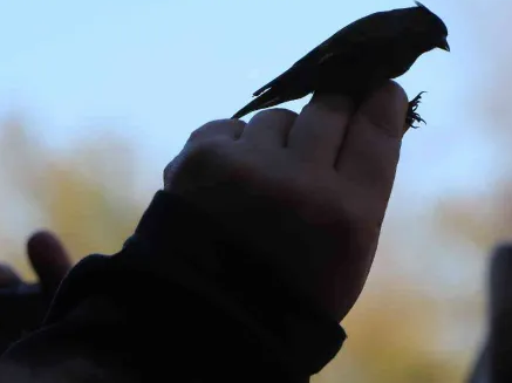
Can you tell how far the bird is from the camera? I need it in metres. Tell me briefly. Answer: Somewhere near 0.856 m.
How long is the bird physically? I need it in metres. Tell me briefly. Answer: 0.118 m.
